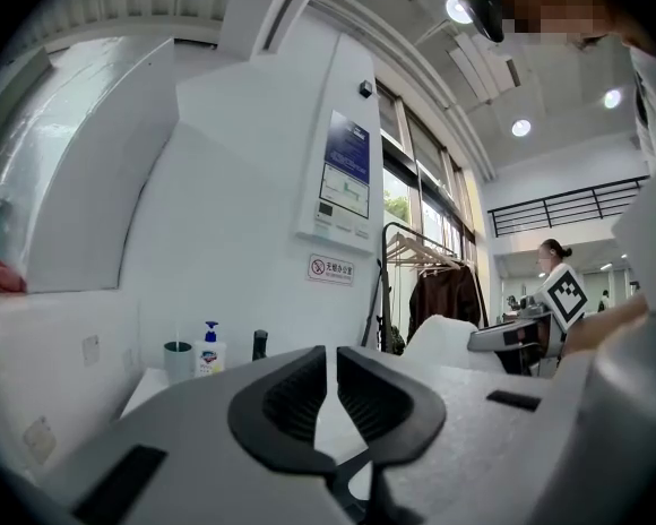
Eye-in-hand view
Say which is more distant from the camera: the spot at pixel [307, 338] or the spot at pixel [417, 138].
Between the spot at pixel [417, 138] and the spot at pixel [307, 338], the one that lies farther from the camera is the spot at pixel [417, 138].

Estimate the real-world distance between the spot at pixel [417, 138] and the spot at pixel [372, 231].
From the spot at pixel [417, 138] to the spot at pixel [372, 231] it is 333.3 centimeters.

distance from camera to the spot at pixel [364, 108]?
In this image, the depth of the spot at pixel [364, 108] is roughly 106.6 centimeters.

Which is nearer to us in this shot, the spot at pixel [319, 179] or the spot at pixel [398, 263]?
Between the spot at pixel [319, 179] and the spot at pixel [398, 263], the one that comes first in depth is the spot at pixel [319, 179].

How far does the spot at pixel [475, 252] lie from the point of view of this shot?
The distance between the lens and the spot at pixel [475, 252] is 340.9 centimeters.

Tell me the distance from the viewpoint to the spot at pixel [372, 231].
Along the camera's viewing axis, the spot at pixel [372, 231] is 89.5 centimeters out.

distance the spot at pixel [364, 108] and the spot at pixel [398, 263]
The estimated distance from the spot at pixel [398, 263] to the spot at pixel [364, 108] is 125.0 centimeters.

